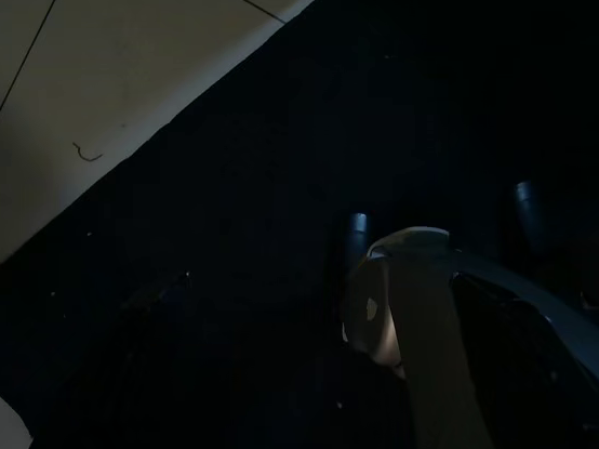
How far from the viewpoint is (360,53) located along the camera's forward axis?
626 millimetres

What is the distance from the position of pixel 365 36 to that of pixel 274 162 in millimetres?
223

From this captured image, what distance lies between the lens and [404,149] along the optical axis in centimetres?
62.9

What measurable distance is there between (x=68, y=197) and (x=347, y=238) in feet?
1.414

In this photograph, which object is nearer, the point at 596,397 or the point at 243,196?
the point at 596,397

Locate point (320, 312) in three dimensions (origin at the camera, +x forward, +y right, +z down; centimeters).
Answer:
(64.7, 3.2, 13.2)

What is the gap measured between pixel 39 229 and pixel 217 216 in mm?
284

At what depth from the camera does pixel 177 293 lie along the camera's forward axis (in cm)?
10.0

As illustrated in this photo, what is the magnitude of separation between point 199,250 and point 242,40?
0.313m

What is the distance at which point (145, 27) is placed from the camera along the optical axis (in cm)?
63.1

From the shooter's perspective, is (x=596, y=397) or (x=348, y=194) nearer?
(x=596, y=397)

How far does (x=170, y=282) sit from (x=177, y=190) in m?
0.565

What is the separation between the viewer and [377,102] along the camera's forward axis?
2.058 feet

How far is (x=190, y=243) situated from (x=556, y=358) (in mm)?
608

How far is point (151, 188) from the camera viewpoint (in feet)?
2.102

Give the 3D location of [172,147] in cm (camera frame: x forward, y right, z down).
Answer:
(63.6, -18.7, -11.2)

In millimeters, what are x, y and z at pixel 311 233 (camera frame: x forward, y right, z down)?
(633, 18, 13)

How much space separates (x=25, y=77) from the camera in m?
0.648

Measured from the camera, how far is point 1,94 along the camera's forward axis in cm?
65.9

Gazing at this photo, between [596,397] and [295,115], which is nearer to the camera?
[596,397]

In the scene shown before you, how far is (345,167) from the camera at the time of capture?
2.067 ft
